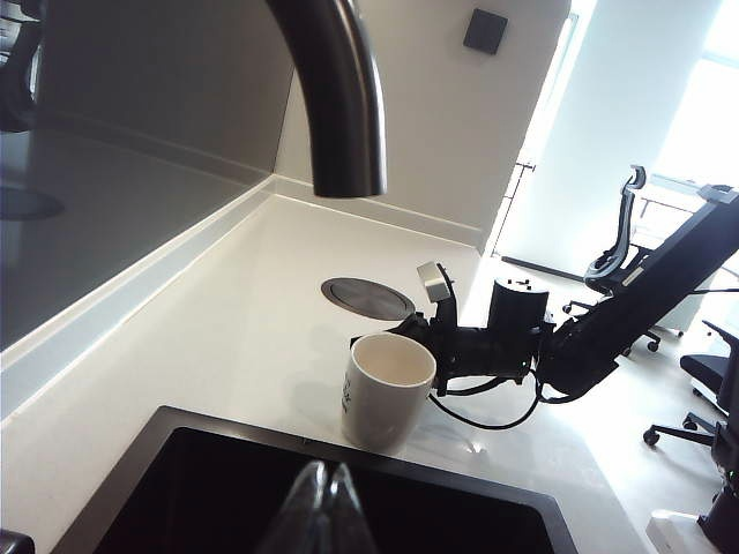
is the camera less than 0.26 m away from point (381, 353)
no
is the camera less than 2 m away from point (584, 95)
no
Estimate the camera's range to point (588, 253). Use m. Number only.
4.34
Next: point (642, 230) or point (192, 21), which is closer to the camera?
point (192, 21)
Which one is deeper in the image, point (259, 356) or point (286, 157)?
point (286, 157)
